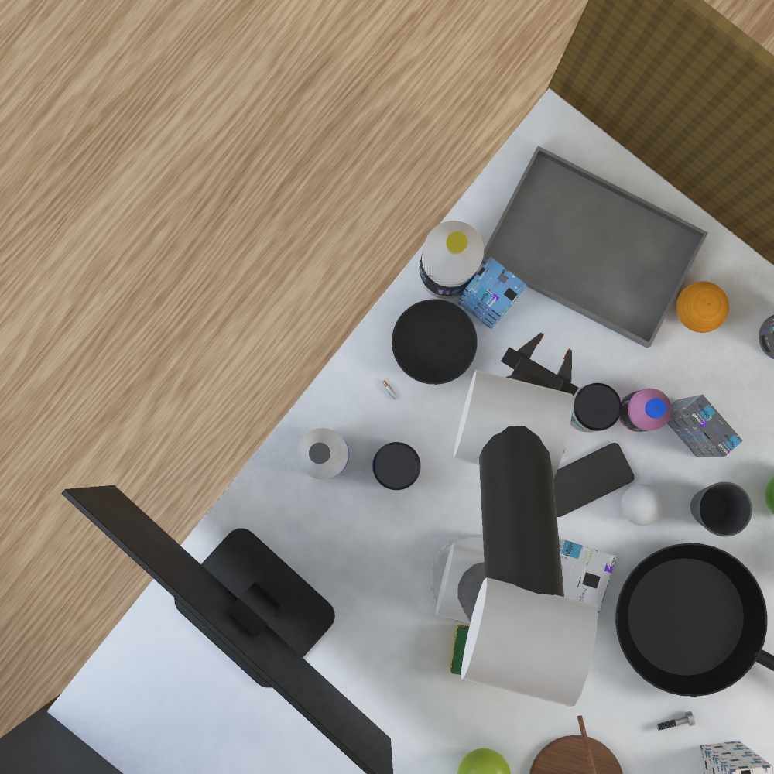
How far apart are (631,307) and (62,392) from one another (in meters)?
1.415

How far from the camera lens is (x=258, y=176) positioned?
10.524 ft

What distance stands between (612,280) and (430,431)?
1.258 feet

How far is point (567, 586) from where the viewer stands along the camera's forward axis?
2.273 meters

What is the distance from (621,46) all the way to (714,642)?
0.946 metres

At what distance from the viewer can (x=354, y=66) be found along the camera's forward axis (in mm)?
3224

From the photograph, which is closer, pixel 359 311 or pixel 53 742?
pixel 53 742

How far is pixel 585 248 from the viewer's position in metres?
2.323

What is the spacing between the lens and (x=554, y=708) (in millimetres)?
2285

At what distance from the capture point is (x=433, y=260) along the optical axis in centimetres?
207.2

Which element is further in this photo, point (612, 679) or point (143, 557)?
point (612, 679)

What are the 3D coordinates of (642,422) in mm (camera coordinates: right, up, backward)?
(391, -55, -2196)

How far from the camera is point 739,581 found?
7.485ft

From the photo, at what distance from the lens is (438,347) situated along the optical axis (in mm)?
2310

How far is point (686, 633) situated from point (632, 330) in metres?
0.494

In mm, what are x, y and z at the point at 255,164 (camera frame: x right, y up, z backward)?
(-296, 499, -3209)

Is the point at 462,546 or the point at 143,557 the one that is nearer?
the point at 143,557

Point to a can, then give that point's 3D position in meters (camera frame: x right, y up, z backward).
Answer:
[396,466], at (0.015, -0.122, -2.193)
